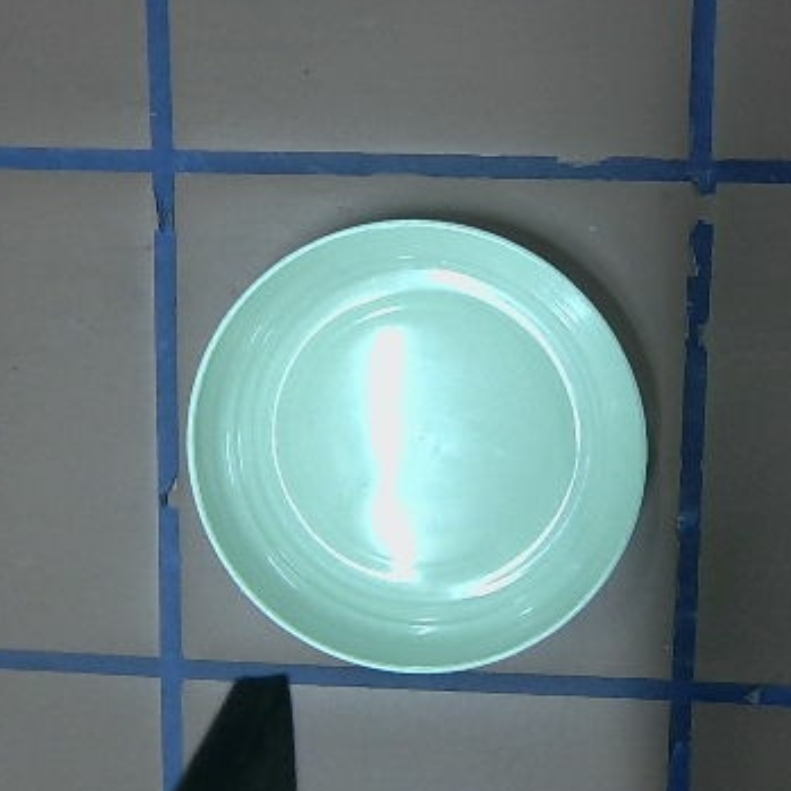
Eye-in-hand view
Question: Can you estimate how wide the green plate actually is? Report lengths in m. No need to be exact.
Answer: 0.21 meters.

